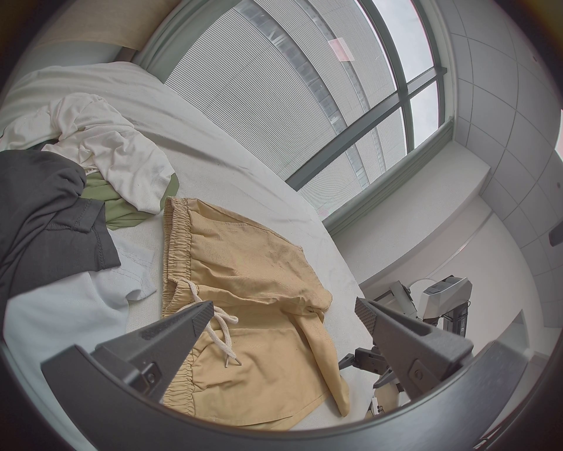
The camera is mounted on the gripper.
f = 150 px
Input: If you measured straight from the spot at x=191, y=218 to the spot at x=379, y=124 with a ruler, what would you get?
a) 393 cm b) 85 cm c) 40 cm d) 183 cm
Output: d) 183 cm
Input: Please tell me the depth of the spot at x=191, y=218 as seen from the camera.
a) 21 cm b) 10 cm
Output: a) 21 cm
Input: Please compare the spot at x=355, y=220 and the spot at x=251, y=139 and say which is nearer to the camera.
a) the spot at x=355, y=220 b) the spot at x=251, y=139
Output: b) the spot at x=251, y=139
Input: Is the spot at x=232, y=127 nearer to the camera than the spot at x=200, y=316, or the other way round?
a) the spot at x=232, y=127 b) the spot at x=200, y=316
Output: b) the spot at x=200, y=316
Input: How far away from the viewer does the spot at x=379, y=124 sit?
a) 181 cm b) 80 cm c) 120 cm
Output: c) 120 cm
